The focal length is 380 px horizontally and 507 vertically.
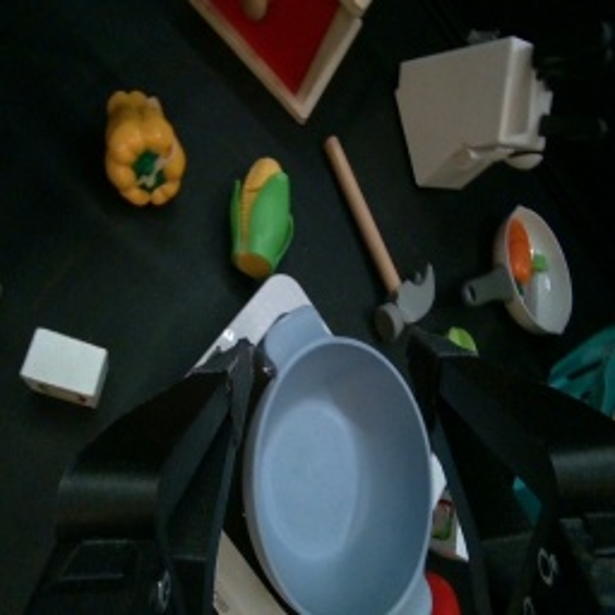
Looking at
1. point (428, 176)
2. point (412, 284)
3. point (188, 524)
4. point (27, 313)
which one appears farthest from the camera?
point (428, 176)

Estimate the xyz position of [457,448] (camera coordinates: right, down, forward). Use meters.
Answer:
(0.045, 0.033, 0.115)

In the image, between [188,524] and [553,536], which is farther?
[188,524]

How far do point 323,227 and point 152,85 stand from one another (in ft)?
0.58

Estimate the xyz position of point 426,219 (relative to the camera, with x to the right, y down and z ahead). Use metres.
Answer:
(0.134, -0.073, 0.430)

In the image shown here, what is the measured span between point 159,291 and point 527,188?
20.39 inches

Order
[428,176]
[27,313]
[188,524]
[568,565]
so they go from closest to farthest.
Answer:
1. [568,565]
2. [188,524]
3. [27,313]
4. [428,176]

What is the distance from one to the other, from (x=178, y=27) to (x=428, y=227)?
0.30 metres

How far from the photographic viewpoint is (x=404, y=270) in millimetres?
394

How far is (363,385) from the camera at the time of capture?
0.25 meters

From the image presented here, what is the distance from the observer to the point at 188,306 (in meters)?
0.29

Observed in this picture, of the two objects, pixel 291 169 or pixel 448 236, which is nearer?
pixel 291 169

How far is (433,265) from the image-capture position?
0.41m

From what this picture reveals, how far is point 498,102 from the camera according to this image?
352mm

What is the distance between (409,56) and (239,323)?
395 millimetres

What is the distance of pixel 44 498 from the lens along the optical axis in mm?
220

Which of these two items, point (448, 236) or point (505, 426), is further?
point (448, 236)

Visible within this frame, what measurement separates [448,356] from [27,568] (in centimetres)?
24.2

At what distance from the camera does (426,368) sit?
0.13 meters

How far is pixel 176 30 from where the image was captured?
0.35 metres

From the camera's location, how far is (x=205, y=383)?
4.22 inches

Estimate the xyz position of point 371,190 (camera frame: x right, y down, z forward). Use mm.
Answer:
(66, -92, 404)

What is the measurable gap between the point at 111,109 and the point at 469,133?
0.32 m
